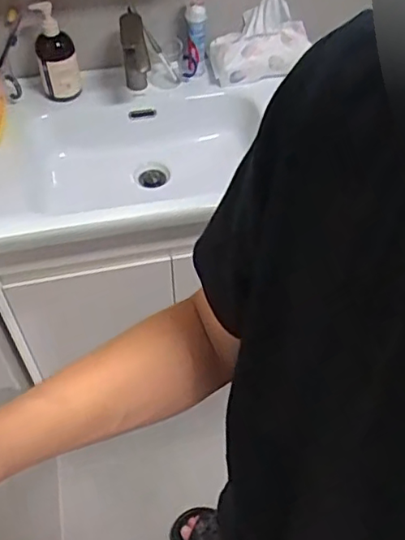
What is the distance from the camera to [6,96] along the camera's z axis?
119.6 cm

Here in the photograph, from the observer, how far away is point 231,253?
396mm

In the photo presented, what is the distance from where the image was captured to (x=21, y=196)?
1.14 metres

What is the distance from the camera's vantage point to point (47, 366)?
1386 mm

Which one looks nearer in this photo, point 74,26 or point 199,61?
point 74,26

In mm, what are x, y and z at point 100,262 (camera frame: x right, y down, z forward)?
(-194, -14, 1108)

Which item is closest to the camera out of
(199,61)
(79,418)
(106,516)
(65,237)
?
(79,418)

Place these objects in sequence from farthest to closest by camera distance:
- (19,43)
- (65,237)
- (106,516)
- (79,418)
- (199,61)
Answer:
1. (106,516)
2. (199,61)
3. (19,43)
4. (65,237)
5. (79,418)

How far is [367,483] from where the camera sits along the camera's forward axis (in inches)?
15.13

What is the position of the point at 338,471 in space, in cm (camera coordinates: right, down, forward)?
(9.1, 13.4, 38.9)

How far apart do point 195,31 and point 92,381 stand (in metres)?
0.98

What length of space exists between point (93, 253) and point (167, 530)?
2.660ft

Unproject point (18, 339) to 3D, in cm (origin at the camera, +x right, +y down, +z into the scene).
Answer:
(-40.4, 15.3, 129.7)

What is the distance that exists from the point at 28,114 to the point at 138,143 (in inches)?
8.99

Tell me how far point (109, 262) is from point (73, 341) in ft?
1.02

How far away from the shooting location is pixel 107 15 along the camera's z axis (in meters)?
1.18

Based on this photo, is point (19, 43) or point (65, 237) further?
point (19, 43)

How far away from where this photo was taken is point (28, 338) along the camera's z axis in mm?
1288

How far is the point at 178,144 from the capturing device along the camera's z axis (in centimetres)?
125.1

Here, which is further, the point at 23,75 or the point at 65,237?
the point at 23,75

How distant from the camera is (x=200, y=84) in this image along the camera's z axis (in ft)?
4.14

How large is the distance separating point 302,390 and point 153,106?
0.96 m

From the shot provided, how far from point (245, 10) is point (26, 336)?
0.86m
